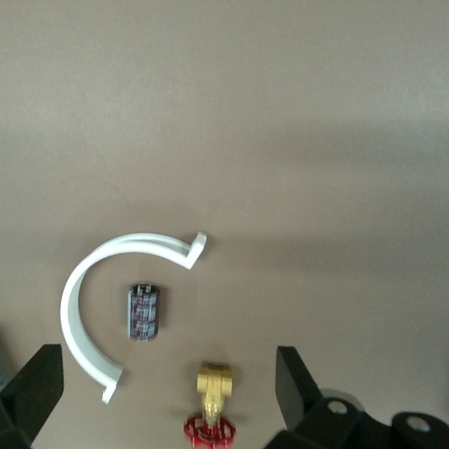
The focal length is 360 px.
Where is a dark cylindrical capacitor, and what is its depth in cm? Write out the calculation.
Position in the image: (144, 317)
Edge pixels: (143, 282), (143, 340)
Size in the image = 340 - 282 = 58 px
Real size ~ 5.3 cm
Depth = focal length * real size / size in the image = 360 * 5.3 / 58 = 32.9 cm
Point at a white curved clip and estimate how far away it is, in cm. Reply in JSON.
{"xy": [171, 248], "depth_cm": 32.0}
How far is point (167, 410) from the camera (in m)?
0.39
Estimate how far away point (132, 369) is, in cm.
38.1
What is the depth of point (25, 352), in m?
0.39
